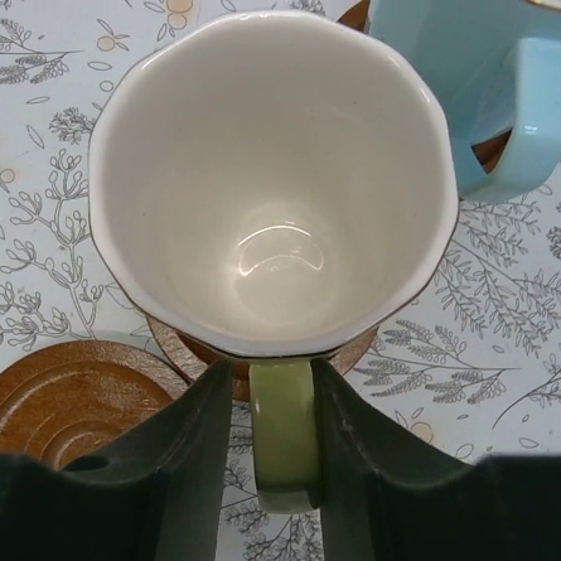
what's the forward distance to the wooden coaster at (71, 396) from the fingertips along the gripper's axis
24 millimeters
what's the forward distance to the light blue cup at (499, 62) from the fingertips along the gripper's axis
65 millimeters
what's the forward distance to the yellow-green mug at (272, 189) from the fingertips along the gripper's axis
50 millimeters
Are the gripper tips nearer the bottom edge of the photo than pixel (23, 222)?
Yes
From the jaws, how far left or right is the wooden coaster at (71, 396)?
85 millimeters left
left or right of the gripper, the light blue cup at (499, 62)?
Right
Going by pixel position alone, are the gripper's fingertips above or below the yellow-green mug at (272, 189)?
Below
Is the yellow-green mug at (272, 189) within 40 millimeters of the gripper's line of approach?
Yes
